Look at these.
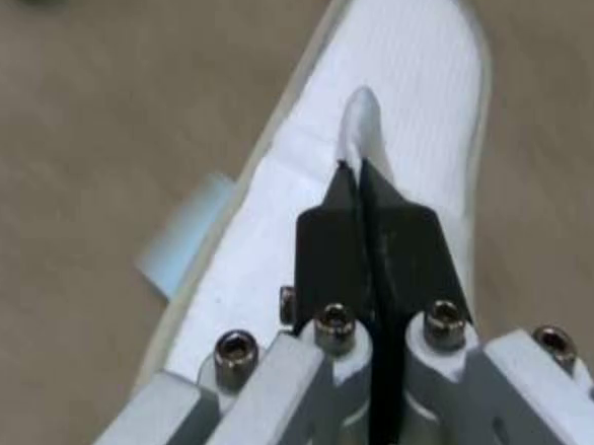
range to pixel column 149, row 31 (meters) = 0.510
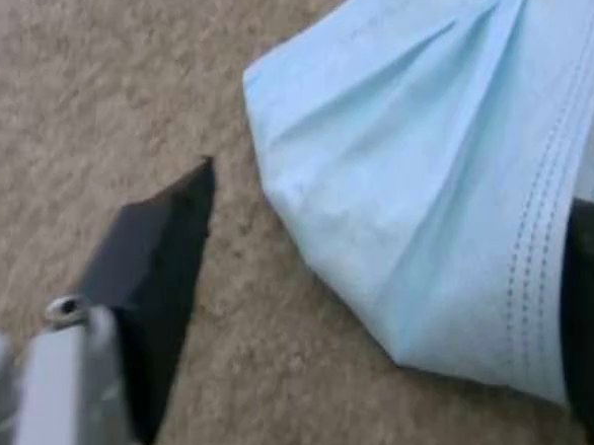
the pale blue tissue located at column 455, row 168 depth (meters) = 0.116
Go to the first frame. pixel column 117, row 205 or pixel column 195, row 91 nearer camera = pixel column 117, row 205
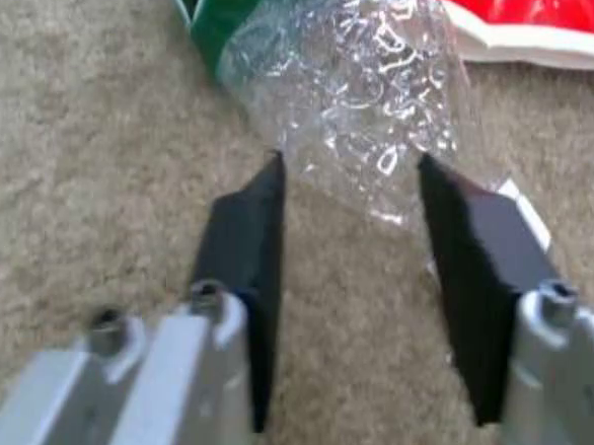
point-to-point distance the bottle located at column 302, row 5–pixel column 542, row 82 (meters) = 0.114
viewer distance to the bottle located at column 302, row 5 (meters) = 0.146
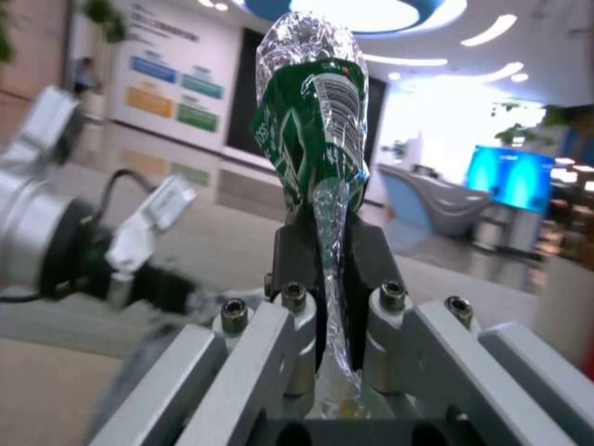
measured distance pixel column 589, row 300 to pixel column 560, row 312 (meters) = 0.117
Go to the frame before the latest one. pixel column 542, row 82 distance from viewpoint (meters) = 0.199
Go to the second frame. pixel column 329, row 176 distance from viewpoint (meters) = 0.136
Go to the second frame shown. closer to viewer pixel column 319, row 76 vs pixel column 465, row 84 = pixel column 465, row 84
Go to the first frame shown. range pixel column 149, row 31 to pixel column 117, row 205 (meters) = 0.180
